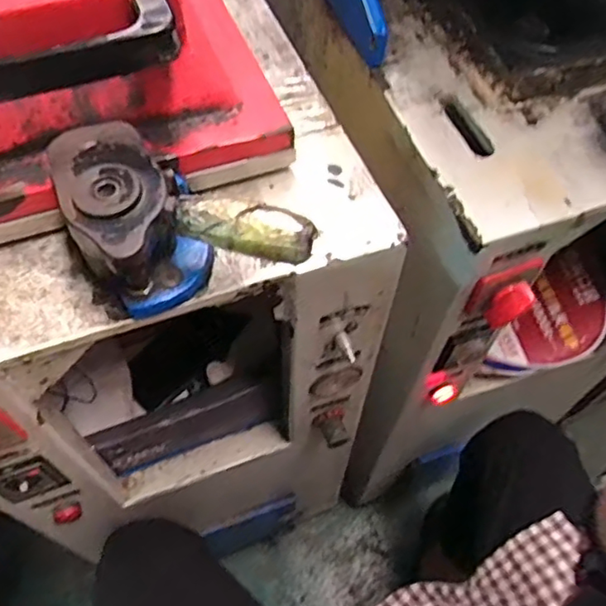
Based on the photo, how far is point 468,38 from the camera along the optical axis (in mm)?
588

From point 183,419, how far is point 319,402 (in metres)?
0.16

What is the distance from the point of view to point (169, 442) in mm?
714

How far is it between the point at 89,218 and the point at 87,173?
0.119ft

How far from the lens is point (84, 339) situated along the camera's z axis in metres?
0.40

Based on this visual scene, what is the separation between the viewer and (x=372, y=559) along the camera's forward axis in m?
1.16

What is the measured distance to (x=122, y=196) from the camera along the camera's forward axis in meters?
0.37

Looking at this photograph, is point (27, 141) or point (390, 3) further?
point (390, 3)

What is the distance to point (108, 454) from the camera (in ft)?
2.22

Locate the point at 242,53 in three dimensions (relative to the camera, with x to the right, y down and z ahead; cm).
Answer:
(-4.9, -20.4, 48.9)

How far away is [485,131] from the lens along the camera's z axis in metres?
0.52

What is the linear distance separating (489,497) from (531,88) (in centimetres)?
50.8

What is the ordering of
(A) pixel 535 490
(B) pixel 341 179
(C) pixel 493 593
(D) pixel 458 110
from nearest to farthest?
(B) pixel 341 179
(D) pixel 458 110
(C) pixel 493 593
(A) pixel 535 490

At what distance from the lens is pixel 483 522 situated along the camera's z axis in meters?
0.80

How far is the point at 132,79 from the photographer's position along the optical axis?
421 millimetres

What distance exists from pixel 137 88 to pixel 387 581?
3.409 ft

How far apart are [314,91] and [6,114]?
0.842 feet

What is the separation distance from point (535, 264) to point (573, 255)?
1.114ft

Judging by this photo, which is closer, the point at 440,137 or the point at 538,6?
the point at 440,137

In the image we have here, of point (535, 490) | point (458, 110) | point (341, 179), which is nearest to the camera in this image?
point (341, 179)

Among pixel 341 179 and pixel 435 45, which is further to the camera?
pixel 435 45

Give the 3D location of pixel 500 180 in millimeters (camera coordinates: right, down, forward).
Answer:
(159, -99, 482)

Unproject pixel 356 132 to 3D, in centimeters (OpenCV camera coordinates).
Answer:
(5.3, -17.1, 59.8)
